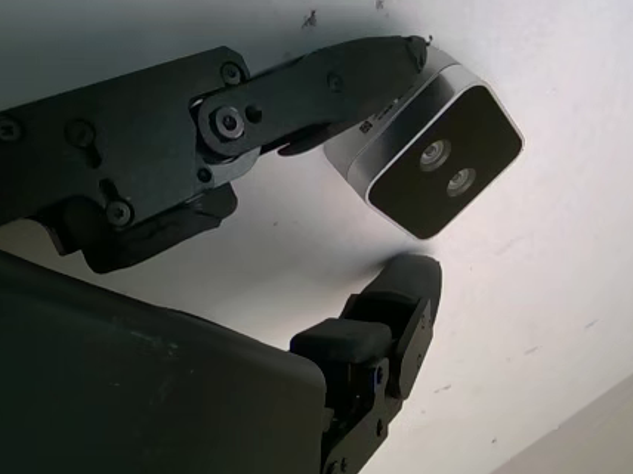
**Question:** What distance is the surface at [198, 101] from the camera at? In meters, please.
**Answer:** Close to 0.089 meters.

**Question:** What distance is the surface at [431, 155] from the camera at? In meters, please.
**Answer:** Close to 0.136 meters.

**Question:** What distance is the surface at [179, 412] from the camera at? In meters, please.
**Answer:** Close to 0.069 meters.

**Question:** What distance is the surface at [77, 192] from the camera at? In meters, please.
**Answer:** Close to 0.077 meters.

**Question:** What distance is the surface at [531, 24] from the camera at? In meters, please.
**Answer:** Close to 0.158 meters.

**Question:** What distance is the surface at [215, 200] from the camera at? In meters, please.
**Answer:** Close to 0.094 meters.

